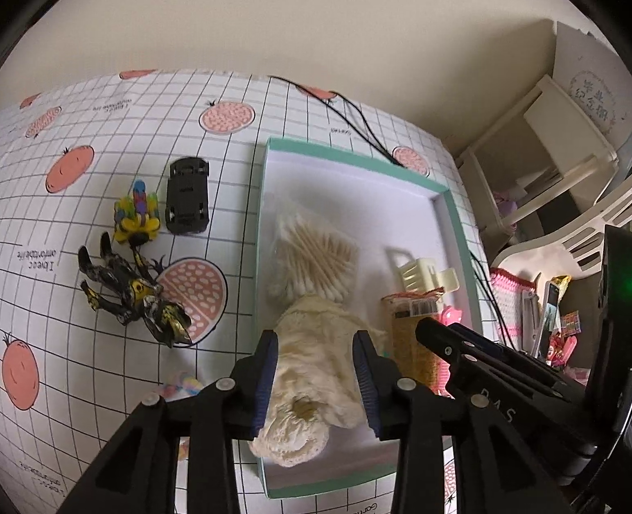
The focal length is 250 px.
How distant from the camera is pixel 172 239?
0.178 m

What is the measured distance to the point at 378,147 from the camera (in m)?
0.314

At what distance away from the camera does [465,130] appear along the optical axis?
418mm

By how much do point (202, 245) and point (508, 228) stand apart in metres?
0.472

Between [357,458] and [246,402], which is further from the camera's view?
[357,458]

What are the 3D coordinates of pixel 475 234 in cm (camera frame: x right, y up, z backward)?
(24.5, 3.9, -32.9)

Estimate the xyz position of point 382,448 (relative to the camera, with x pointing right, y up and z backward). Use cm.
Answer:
(6.0, -16.6, -16.7)

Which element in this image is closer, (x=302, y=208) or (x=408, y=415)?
(x=408, y=415)

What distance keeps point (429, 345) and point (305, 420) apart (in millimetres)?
92

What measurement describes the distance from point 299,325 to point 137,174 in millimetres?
205

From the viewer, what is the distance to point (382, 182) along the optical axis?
0.275 m

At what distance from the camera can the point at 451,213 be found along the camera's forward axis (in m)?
0.278

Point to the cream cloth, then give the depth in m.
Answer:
[314, 352], 0.141 m

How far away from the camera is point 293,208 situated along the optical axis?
196 millimetres

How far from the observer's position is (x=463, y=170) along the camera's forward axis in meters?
0.469

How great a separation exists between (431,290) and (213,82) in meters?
0.366

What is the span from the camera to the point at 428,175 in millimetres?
337

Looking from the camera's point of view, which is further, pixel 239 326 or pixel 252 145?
pixel 252 145
